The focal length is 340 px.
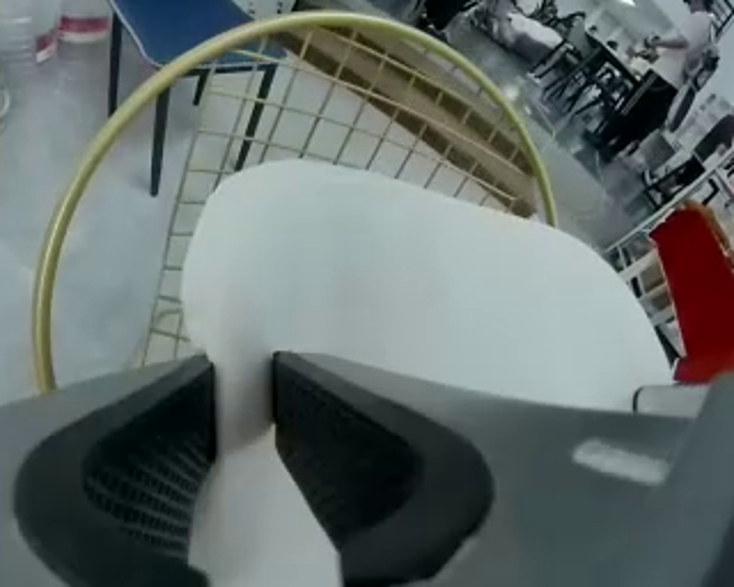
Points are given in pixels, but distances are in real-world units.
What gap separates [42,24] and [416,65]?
6.364ft

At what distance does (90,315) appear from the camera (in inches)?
24.34

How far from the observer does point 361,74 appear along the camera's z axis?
5.263ft

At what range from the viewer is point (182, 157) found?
906 mm

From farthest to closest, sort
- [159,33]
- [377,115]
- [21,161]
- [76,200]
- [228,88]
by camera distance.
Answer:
[377,115] > [228,88] > [21,161] > [159,33] > [76,200]

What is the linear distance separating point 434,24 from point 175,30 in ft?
6.886

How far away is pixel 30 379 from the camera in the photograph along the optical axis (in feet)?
1.656

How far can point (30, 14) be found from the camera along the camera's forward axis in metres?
0.405

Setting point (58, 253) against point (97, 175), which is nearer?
point (58, 253)

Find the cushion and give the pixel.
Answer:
(409, 274)

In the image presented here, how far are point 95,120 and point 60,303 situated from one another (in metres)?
0.626

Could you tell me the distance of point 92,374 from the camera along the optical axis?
59.2 centimetres

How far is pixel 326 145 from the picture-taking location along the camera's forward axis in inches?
52.55

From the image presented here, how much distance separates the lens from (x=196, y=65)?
0.184m

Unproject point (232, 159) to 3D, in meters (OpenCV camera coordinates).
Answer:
(-0.423, -0.434, 1.016)

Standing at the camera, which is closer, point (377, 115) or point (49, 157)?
point (49, 157)

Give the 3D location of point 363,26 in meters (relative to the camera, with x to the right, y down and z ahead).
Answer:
(0.014, -0.222, 0.247)

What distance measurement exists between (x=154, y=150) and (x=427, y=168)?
4.356 feet
